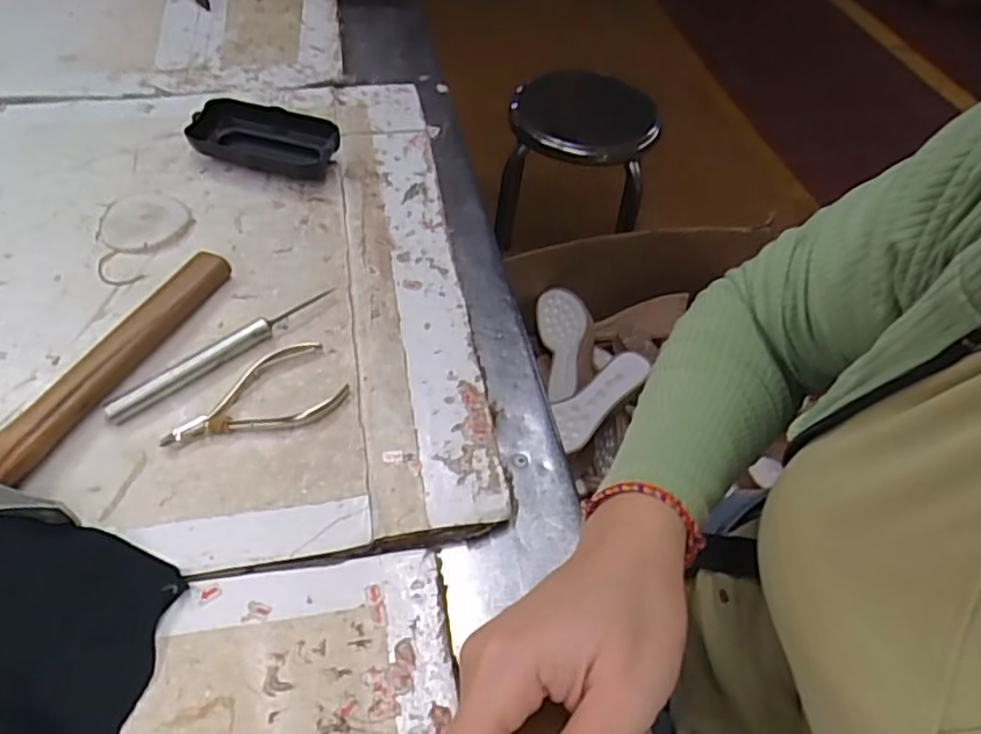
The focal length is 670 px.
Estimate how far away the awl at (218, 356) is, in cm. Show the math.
Opposite edges: (105, 418), (332, 288)
Actual span ~ 15.6 cm
Span in the image = sqrt((332 - 105)**2 + (418 - 288)**2) = 262 px
Distance = focal length * actual span / span in the image = 670 * 15.6 / 262 = 39.9 cm
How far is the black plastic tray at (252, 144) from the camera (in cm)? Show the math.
Opposite edges: (191, 120), (334, 153)
Actual span ~ 11.4 cm
Span in the image = sqrt((334 - 191)**2 + (153 - 120)**2) = 147 px
Distance = focal length * actual span / span in the image = 670 * 11.4 / 147 = 52.0 cm
